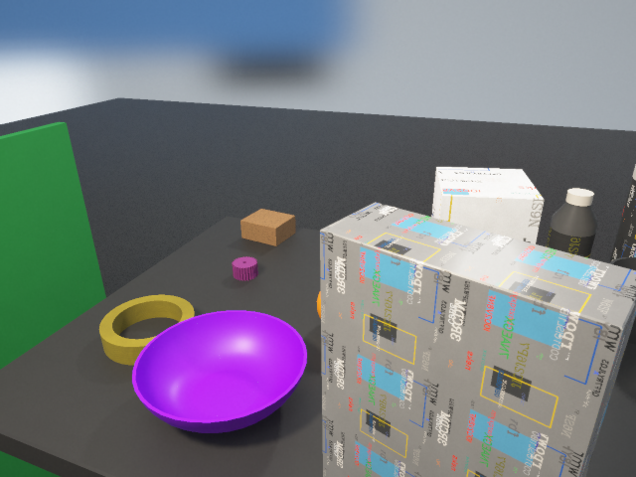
the box at (268, 227) to the point at (173, 339) straight line (cm): 29.8
distance from the gear at (244, 268) to the point at (253, 339) (cm): 16.4
real distance the point at (61, 301) to the bowl at (220, 371) (cm): 67.1
camera-to-gear at (244, 268) distance (cm): 67.4
the bowl at (220, 371) camera range (cm): 50.7
distance camera to the box at (268, 227) (cm): 77.0
the point at (145, 457) depth (from camera) (cm): 41.6
distance camera to the point at (253, 339) (cm): 52.7
